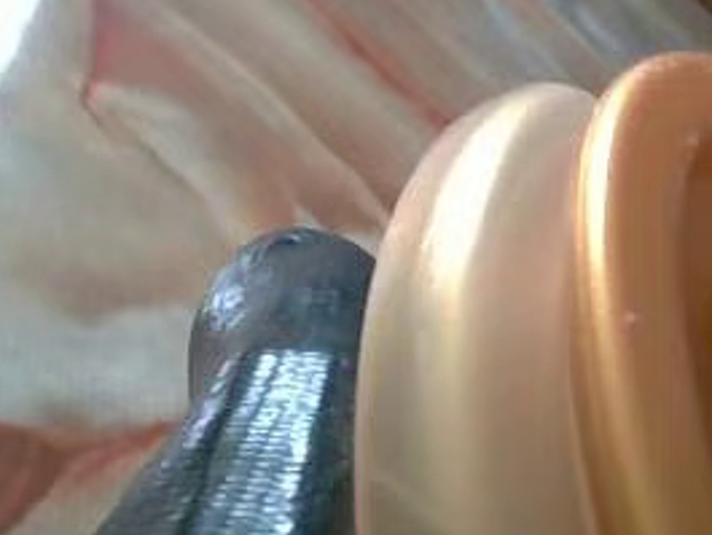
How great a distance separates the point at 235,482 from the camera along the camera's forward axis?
0.07 metres

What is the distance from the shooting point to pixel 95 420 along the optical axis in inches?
5.68

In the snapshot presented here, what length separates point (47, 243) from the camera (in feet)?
0.52

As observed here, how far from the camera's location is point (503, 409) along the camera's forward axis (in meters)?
0.07

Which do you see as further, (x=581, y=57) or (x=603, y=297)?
(x=581, y=57)

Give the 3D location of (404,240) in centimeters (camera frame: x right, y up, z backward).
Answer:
(0.4, 0.2, -8.7)

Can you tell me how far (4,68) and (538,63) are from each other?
0.19 metres

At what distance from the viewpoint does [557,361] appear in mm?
75

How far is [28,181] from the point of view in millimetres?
165

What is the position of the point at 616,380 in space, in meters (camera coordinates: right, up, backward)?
(0.017, -0.007, -0.071)

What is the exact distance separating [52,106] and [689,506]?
137 mm

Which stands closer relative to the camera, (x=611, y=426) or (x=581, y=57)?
(x=611, y=426)

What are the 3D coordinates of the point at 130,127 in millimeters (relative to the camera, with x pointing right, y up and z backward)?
(-37, 23, -186)

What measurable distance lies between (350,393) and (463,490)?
0.01 meters

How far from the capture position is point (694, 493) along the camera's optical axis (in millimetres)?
69

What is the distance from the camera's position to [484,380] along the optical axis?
2.90 inches

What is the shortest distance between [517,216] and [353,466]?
0.03 metres

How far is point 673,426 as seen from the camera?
2.79 inches

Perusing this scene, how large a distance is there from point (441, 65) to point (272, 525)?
22.9 cm
